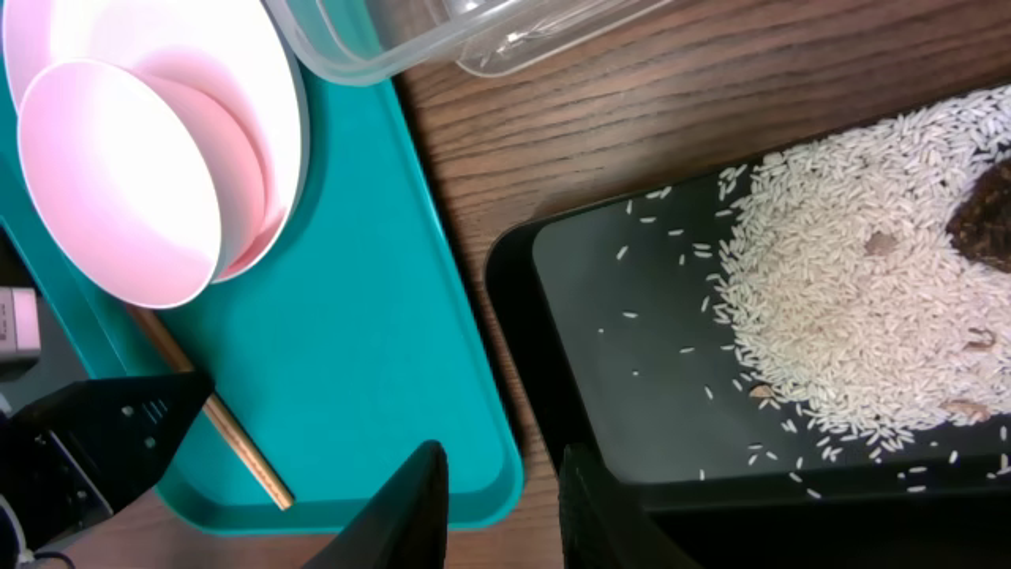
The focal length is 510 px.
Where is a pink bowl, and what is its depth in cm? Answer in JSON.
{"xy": [138, 157], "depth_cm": 28.9}
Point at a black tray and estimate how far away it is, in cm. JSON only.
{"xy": [612, 384], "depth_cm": 25.5}
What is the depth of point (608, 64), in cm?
21.1
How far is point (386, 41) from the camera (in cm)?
22.5
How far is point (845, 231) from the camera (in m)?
0.200
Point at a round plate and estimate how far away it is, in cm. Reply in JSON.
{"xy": [206, 45], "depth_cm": 25.4}
